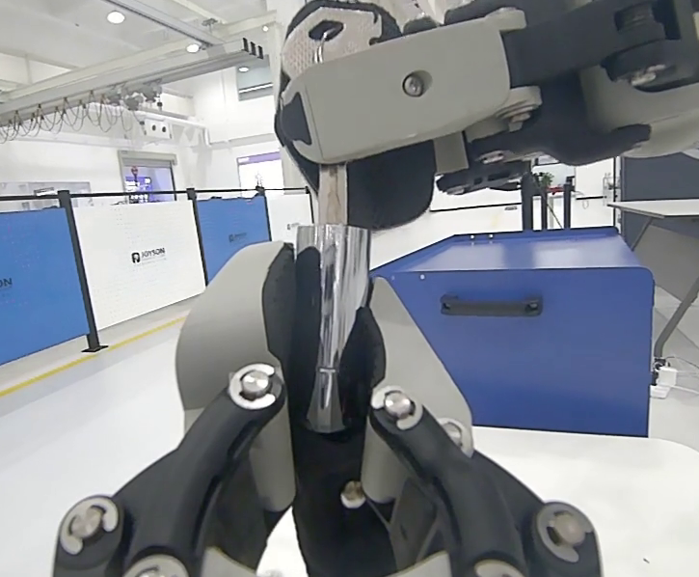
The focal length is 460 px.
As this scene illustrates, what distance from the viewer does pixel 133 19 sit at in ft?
17.435

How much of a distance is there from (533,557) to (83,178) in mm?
6913

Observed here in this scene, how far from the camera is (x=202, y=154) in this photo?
21.700ft

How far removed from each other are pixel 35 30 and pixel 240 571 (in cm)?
680.7

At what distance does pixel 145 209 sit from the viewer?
3944mm

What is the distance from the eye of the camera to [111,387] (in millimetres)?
2635

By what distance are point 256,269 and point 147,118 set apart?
708.3 centimetres

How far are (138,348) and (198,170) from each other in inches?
155.09

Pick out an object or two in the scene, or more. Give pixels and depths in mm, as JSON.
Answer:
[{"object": "shiny chrome lock", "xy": [332, 322], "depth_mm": 109}, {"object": "key", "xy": [332, 195], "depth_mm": 115}]

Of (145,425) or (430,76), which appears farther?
(145,425)

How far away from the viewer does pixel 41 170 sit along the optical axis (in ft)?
18.031

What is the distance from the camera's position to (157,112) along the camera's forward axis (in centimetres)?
619.1

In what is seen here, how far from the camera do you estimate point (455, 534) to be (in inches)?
2.72

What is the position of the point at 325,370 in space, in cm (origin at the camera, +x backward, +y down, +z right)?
(-10.6, 1.9, -0.6)

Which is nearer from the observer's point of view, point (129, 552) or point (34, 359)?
point (129, 552)

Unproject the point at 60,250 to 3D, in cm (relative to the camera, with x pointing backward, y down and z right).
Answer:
(-315.3, -27.1, -205.5)

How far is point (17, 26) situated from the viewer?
4.847 metres

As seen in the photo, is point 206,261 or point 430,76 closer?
point 430,76
